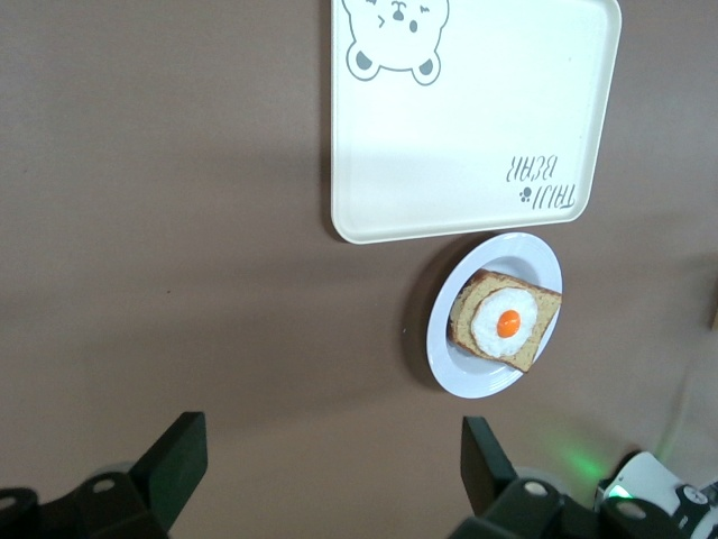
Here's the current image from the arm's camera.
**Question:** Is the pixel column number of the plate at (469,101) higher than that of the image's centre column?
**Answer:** yes

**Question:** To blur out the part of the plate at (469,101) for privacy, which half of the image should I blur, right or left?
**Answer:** right

